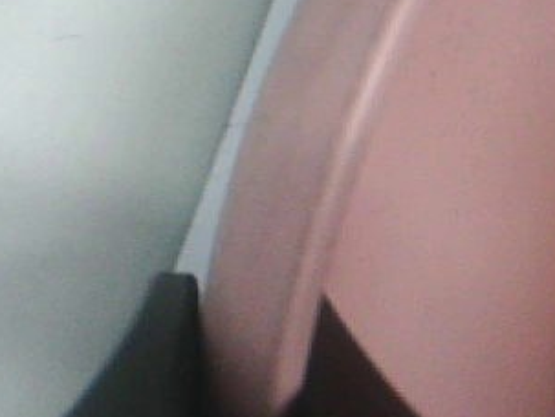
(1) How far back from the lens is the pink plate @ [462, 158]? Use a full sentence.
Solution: From the viewpoint of this photo, the pink plate @ [462, 158] is 0.133m away.
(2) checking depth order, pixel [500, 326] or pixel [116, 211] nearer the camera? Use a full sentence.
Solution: Looking at pixel [500, 326] and pixel [116, 211], what sits nearer the lens is pixel [500, 326].
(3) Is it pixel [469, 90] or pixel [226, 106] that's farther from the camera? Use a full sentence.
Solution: Depth comparison of pixel [469, 90] and pixel [226, 106]: the farther is pixel [226, 106].
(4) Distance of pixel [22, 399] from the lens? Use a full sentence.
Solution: The depth of pixel [22, 399] is 0.190m.
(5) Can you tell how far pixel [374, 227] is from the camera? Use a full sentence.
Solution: Pixel [374, 227] sits 0.124m from the camera.
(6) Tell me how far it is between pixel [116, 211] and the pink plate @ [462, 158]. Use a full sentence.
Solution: A string stretched from pixel [116, 211] to the pink plate @ [462, 158] would measure 0.084m.
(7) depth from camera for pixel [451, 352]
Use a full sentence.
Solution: The depth of pixel [451, 352] is 0.141m.
